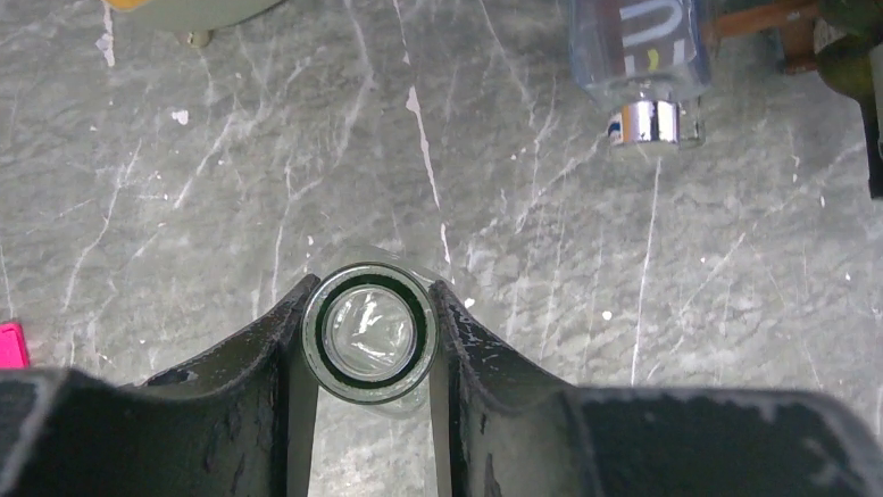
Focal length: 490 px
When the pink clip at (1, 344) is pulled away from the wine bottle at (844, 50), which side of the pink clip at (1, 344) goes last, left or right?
right
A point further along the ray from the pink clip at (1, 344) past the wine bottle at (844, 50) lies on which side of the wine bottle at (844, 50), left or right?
right
